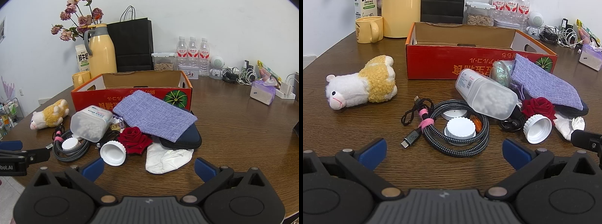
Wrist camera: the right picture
Q1. Give me the width of the tipped cotton-swab jar at x=485, y=94, please. I need it in millimetres. Answer in a sentence.
A1. The real width of the tipped cotton-swab jar at x=485, y=94 is roughly 47 millimeters.

Q2. Report the point-to-point distance between the tipped cotton-swab jar at x=485, y=94 and the white lid at x=459, y=127. I need it in millimetres. Answer in a sentence.
A2. The tipped cotton-swab jar at x=485, y=94 and the white lid at x=459, y=127 are 54 millimeters apart.

Q3. Please tell me whether the white lid at x=459, y=127 or the yellow thermos jug at x=401, y=2 is farther from the camera. Answer in a sentence.
A3. Between the white lid at x=459, y=127 and the yellow thermos jug at x=401, y=2, the greater distance from the camera belongs to the yellow thermos jug.

Q4. What is the depth value of the wooden table at x=312, y=121 in millimetres? Answer in a sentence.
A4. The wooden table at x=312, y=121 lies at roughly 231 millimeters from the camera.

